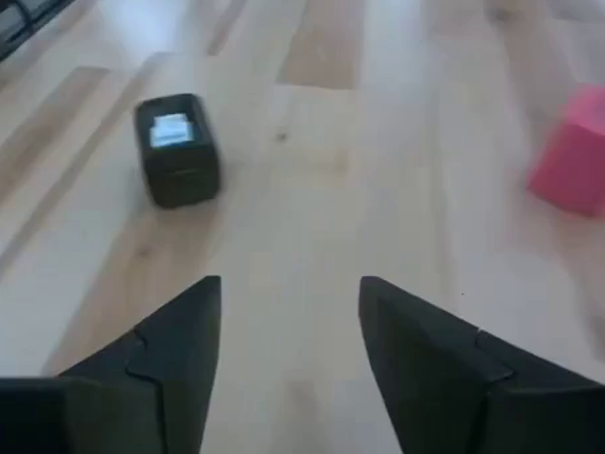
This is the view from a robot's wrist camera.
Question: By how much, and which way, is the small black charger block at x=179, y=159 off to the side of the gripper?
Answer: 0.040m to the left

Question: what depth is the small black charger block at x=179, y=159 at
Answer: approximately 0.175m

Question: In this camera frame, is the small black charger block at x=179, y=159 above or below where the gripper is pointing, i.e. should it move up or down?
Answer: up

